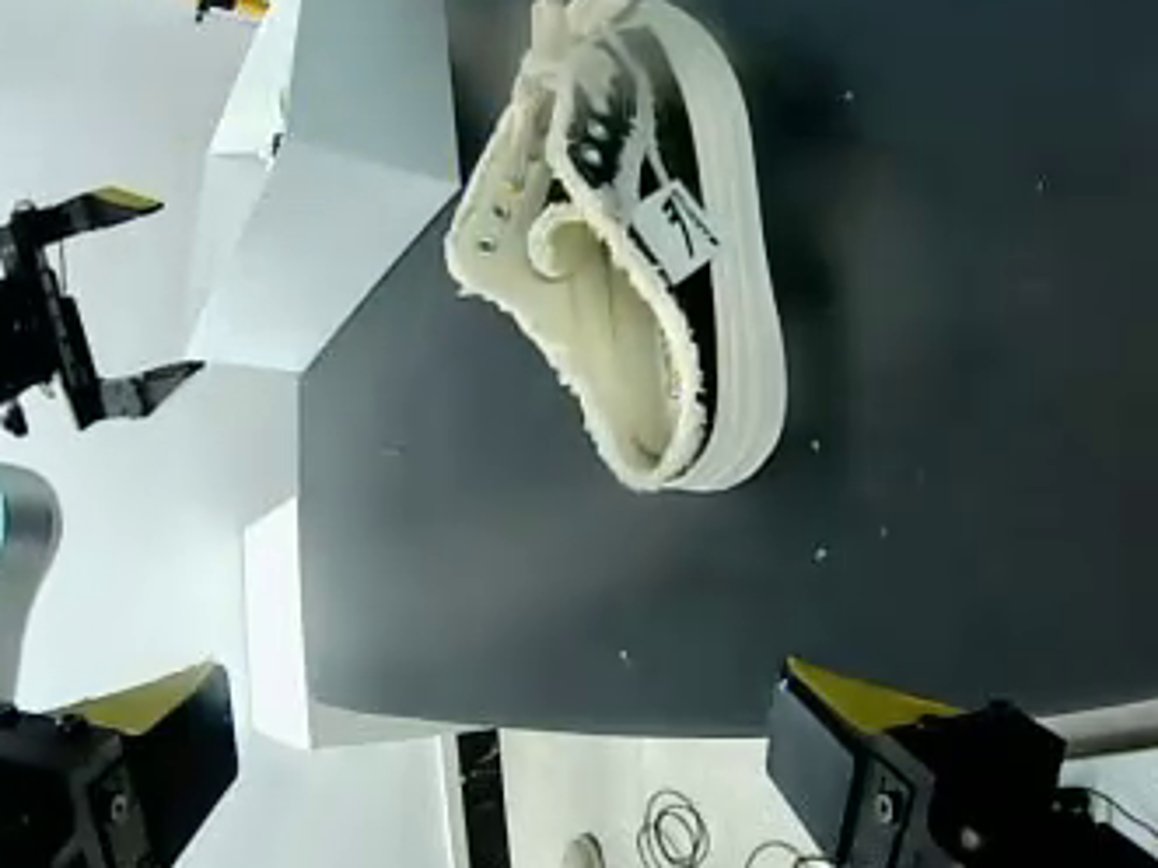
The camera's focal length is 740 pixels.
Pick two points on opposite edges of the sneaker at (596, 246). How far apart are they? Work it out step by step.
Actual size ≈ 13.7 cm
Endpoints: (450, 269), (761, 221)
Size in pixels = √((761 - 450)² + (269 - 221)²) = 315 px
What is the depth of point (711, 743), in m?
1.18
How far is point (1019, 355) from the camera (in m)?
0.20
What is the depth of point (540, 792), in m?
1.58
